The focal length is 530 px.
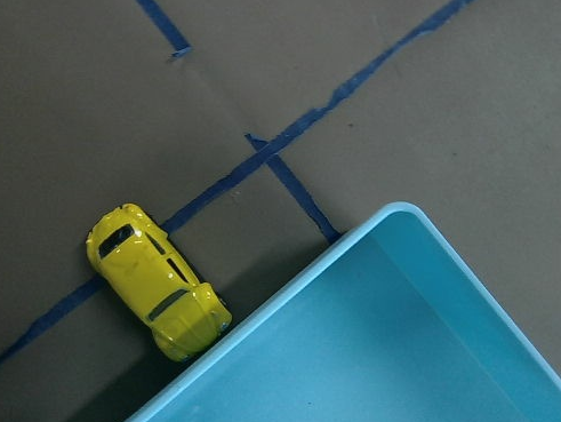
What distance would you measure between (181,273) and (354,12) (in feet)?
0.71

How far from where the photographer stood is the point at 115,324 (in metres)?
0.35

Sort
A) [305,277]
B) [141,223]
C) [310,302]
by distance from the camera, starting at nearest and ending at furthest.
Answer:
[305,277] < [141,223] < [310,302]

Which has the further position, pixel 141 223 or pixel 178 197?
pixel 178 197

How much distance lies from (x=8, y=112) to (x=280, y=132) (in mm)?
186

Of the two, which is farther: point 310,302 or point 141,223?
point 310,302

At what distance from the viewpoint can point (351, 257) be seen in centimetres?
36.0

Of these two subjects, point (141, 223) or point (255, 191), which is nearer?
point (141, 223)

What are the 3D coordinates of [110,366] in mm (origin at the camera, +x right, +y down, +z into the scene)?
(-113, 103, 354)

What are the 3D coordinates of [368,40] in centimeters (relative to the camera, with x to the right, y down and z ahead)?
(6.2, -12.0, 37.0)

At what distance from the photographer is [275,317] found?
1.169 feet

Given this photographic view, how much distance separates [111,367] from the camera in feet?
1.16

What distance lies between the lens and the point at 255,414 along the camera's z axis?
0.35 meters

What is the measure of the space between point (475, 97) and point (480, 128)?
0.02 metres

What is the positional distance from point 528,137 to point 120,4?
0.30m

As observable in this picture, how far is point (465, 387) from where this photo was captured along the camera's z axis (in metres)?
0.36

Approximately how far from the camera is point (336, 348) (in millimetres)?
357

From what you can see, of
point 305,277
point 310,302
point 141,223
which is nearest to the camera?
point 305,277

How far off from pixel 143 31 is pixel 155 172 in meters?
0.10

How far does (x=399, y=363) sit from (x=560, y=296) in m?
0.12

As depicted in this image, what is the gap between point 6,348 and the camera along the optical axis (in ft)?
1.16

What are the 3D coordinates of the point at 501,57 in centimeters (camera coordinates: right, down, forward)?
(15.7, -10.9, 37.3)

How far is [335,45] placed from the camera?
1.211 feet
